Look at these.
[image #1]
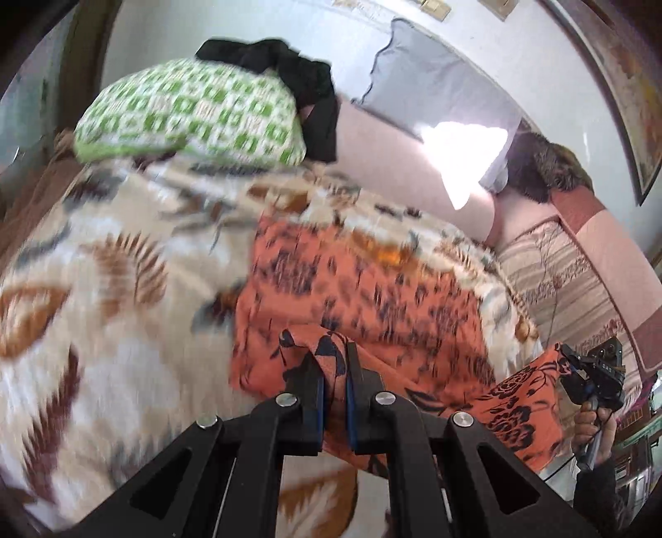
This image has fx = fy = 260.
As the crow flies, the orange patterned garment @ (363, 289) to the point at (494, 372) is 33.8 cm.
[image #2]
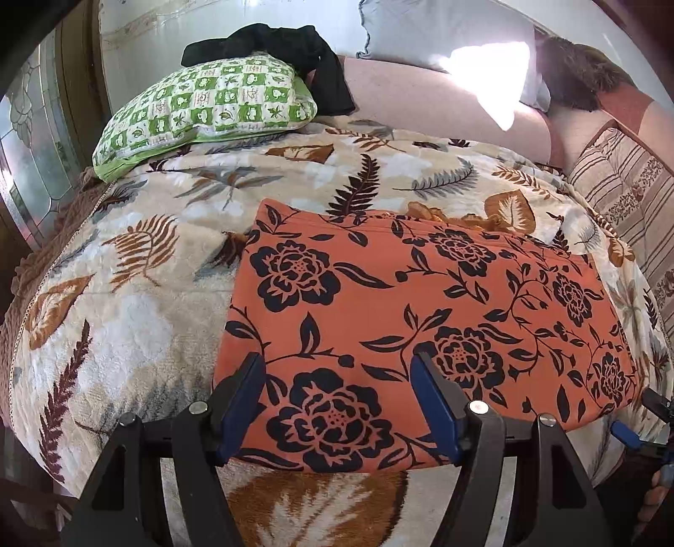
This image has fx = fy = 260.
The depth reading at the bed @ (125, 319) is 19.3 cm.
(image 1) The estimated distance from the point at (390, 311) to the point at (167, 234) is 35.5 cm.
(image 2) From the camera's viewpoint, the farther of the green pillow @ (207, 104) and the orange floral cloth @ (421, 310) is the green pillow.
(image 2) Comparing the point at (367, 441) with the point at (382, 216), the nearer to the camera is the point at (367, 441).
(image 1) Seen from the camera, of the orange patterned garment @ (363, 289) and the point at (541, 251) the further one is the point at (541, 251).
